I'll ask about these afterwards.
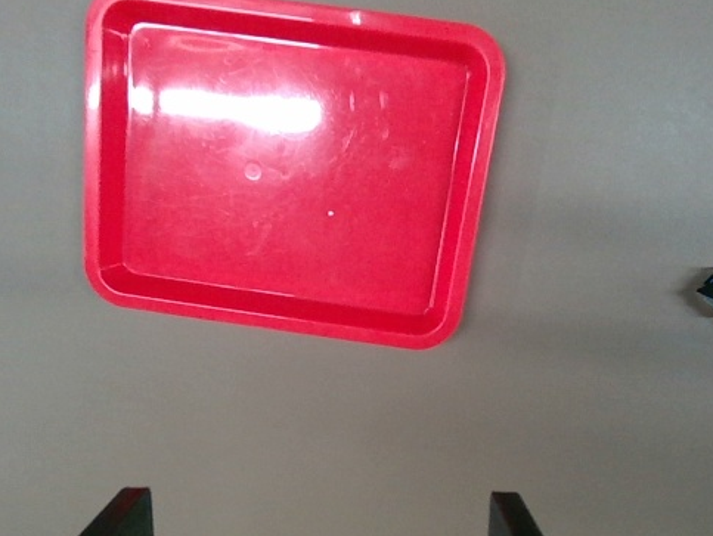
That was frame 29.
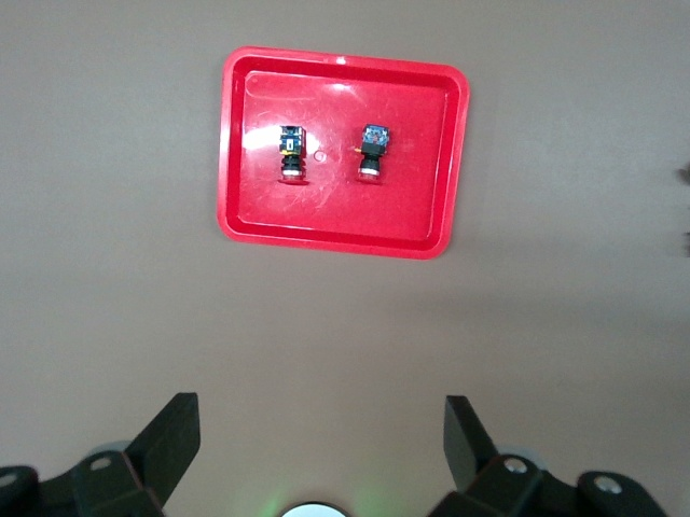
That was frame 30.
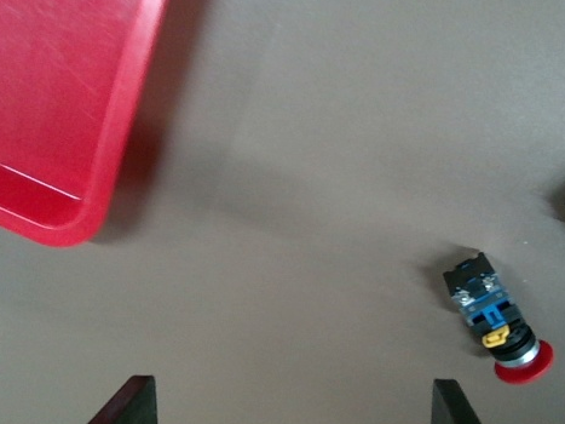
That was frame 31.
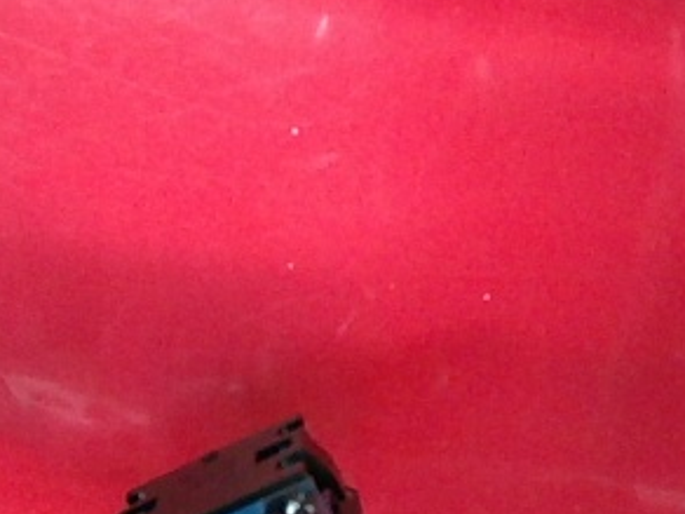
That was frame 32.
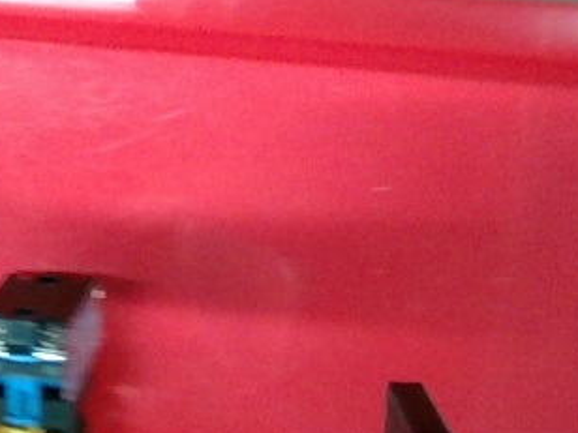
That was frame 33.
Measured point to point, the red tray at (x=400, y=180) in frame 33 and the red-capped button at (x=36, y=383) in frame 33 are twelve centimetres apart.
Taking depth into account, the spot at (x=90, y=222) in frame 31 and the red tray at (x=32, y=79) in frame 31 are ten centimetres apart.
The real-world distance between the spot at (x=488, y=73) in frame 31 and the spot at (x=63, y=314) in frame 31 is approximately thirty-three centimetres.
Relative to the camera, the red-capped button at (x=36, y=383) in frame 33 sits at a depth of twenty-one centimetres.
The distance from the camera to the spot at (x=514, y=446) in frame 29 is fifty-five centimetres.
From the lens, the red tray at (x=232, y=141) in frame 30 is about fifty-eight centimetres away.
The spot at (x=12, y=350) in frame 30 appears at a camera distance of sixty-seven centimetres.
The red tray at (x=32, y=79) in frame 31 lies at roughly thirty-one centimetres from the camera.
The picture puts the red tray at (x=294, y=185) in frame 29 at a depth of fifty-one centimetres.
